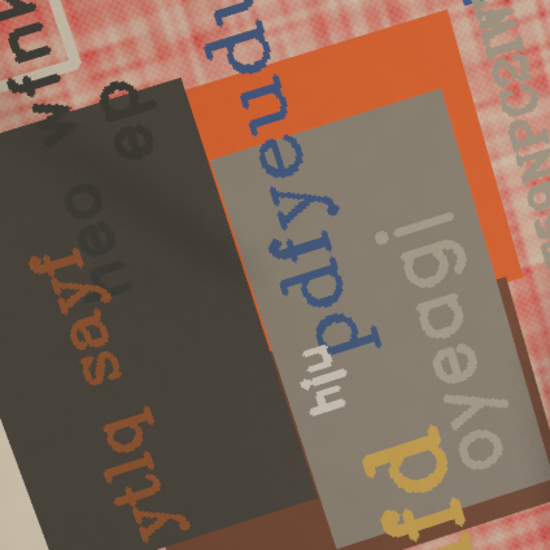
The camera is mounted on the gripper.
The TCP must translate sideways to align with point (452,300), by thirty-two millimetres to the right.
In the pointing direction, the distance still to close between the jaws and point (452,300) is twenty-six millimetres.
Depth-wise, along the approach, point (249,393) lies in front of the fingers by twenty-five millimetres.
